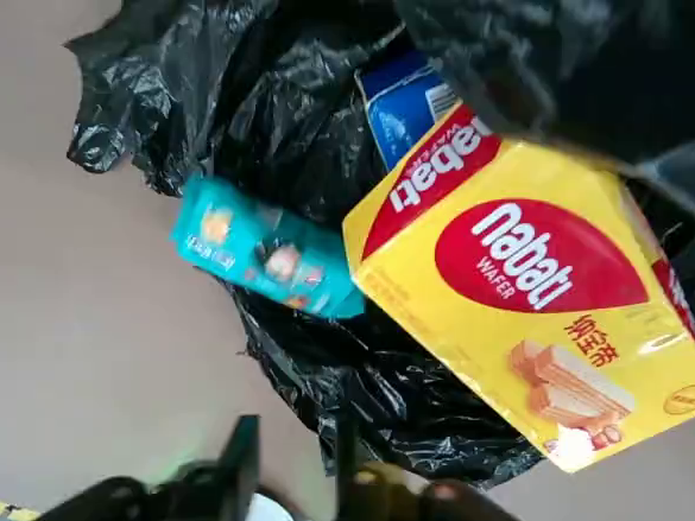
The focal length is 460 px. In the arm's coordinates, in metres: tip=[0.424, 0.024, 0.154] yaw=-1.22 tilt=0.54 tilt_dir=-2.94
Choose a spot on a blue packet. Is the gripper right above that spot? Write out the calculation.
Blue packet: at (409, 101)
Where the gripper would land: (328, 264)
Offset right in the image ≈ 0.033 m
Offset up in the image ≈ 0.086 m
Image right, in the arm's axes = (cos(yaw), sin(yaw)) = (cos(-1.22), sin(-1.22)) = (0.344, -0.939)
Image up, in the arm's axes = (-sin(yaw), cos(yaw)) = (0.939, 0.344)
Move = offset right * image right + offset up * image up = 0.033 * (0.344, -0.939) + 0.086 * (0.939, 0.344) = (0.092, -0.001) m
New position = tip + move = (0.424, 0.024) + (0.092, -0.001) = (0.516, 0.023) m
Length of the move = sqrt(0.092^2 + (-0.001)^2) = 0.092 m
Lined up (within 0.02 m)? 0.092 >= 0.02, so no
